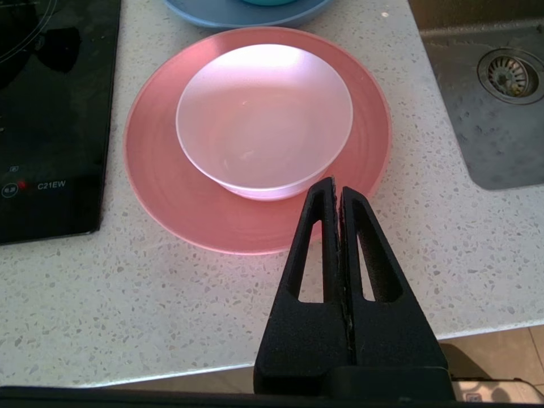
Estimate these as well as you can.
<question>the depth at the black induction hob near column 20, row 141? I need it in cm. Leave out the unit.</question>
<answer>31.7</answer>
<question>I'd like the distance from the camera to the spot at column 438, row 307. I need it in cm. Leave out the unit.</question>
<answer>23.6</answer>
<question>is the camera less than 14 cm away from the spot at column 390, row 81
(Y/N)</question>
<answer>N.</answer>
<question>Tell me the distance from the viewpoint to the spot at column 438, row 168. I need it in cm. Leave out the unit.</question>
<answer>27.5</answer>
